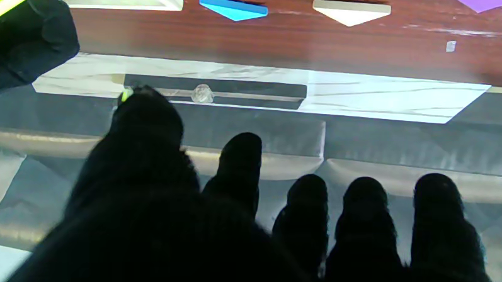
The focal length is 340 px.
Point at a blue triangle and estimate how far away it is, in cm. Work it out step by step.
Position in the image: (238, 10)
Endpoints: (199, 4), (264, 16)
Size in the image = sqrt((264 - 199)**2 + (16 - 4)**2) = 66 px
Real size ~ 6.2 cm
Depth = focal length * real size / size in the image = 340 * 6.2 / 66 = 31.9 cm
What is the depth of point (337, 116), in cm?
63.9
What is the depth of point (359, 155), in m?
0.621
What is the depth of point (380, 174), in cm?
61.0
